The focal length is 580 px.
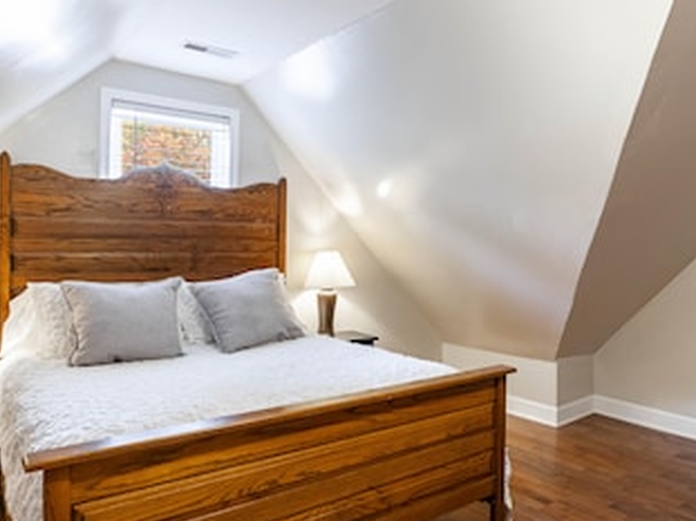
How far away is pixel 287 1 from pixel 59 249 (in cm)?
192

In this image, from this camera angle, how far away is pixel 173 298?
10.8ft

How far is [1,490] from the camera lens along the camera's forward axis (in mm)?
3157

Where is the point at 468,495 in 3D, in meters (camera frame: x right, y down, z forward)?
(0.51, 0.96, 2.32)

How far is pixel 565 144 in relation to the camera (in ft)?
8.22

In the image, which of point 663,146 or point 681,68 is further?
point 663,146

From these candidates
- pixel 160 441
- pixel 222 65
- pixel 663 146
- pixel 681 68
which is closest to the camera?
pixel 160 441

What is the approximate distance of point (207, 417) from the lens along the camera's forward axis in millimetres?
2054

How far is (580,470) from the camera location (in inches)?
124

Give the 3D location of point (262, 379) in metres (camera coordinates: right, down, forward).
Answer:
(-0.31, 0.49, 2.53)

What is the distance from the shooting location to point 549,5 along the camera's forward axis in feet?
6.82

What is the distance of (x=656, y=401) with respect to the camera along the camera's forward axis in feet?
12.3

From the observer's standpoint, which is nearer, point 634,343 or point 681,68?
point 681,68

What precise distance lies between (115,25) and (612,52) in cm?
210

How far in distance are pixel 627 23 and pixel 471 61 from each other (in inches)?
30.1

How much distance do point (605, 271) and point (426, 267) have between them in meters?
1.42

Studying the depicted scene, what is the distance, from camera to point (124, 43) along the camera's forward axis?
340cm

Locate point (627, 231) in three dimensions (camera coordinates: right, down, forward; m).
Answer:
(1.52, -0.16, 2.87)

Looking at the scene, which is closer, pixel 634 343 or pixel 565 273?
pixel 565 273

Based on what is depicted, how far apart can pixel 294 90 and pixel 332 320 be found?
157 centimetres

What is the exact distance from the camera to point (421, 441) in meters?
2.19

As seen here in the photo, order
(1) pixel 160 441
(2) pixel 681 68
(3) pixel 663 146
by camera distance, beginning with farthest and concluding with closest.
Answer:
(3) pixel 663 146, (2) pixel 681 68, (1) pixel 160 441

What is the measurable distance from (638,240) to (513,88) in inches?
48.8
